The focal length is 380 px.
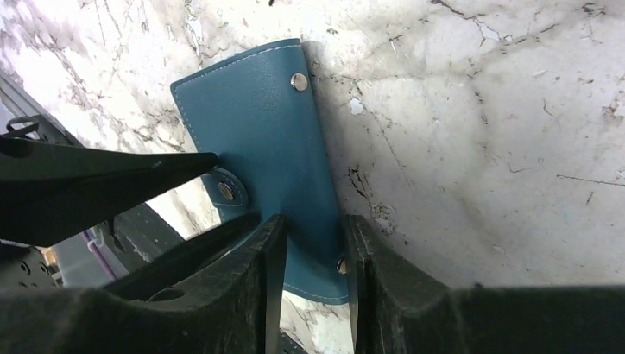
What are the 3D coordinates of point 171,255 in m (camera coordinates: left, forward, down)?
(0.047, 0.127, 0.026)

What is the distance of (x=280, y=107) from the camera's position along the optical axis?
137 millimetres

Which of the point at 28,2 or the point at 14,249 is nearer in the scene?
the point at 14,249

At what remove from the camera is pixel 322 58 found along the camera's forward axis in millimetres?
136

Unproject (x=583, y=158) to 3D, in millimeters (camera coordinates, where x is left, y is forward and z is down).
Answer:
(-67, 88, -5)

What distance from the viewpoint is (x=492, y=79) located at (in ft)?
0.320

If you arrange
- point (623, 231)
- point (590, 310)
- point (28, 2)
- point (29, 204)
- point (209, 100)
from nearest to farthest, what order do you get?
point (590, 310), point (623, 231), point (29, 204), point (209, 100), point (28, 2)

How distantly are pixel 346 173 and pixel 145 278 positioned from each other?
0.256 ft

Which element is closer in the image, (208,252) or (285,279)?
(208,252)

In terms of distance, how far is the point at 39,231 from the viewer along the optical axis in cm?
13.4

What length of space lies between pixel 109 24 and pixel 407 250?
0.792ft

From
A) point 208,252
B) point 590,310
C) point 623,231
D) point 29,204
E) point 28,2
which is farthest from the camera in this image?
point 28,2

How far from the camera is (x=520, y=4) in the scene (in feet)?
0.286

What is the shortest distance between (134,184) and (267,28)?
7.9 centimetres

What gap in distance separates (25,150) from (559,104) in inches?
5.70

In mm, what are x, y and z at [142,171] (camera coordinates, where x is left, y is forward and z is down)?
(61, 138, -2)

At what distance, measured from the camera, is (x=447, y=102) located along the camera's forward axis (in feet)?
0.356

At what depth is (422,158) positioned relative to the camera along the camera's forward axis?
0.396 ft

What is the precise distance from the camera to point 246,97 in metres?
0.146

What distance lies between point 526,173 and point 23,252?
17.6 cm

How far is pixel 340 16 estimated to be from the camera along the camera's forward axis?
125mm

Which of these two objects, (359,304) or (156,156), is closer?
(359,304)
